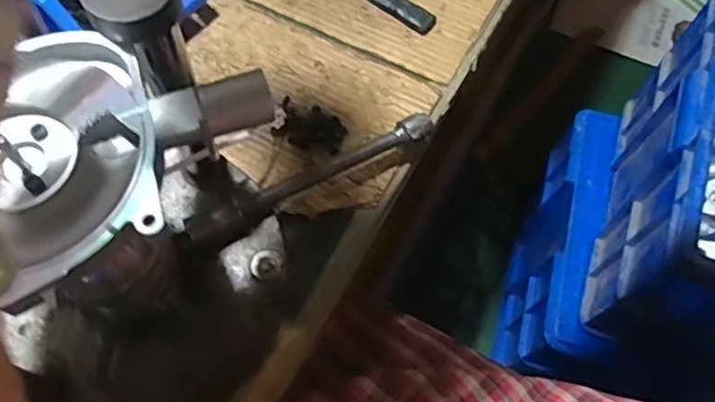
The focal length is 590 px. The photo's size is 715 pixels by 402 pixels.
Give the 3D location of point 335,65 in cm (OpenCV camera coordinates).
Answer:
(-1.8, -10.6, 46.7)

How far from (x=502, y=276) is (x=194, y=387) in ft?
2.951

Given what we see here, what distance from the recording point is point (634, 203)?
2.502 ft

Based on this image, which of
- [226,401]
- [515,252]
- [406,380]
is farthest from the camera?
[515,252]

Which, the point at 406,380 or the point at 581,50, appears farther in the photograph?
the point at 581,50

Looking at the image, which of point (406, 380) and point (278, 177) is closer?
point (278, 177)

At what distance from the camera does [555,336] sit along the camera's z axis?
0.810 meters

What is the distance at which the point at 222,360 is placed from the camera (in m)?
0.351

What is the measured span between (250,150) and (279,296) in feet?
0.378

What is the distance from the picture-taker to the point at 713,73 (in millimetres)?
668

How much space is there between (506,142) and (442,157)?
0.591 ft

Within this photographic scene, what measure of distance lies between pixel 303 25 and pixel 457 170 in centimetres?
73.3

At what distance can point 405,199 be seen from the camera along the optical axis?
3.821 feet

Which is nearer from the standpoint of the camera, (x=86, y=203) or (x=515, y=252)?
(x=86, y=203)

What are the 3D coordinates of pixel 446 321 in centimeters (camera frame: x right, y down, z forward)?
(16.8, 23.0, 113.4)

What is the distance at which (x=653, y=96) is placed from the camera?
865mm

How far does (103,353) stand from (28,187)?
0.154 meters

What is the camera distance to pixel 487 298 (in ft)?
3.783

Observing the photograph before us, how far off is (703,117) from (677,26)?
98.9 centimetres

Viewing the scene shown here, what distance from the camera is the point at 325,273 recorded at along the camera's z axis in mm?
396

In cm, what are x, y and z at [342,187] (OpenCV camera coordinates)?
(-1.2, -0.9, 41.8)

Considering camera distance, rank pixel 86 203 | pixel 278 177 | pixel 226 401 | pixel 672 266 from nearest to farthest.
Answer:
1. pixel 86 203
2. pixel 226 401
3. pixel 278 177
4. pixel 672 266

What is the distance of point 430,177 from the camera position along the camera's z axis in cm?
117.2
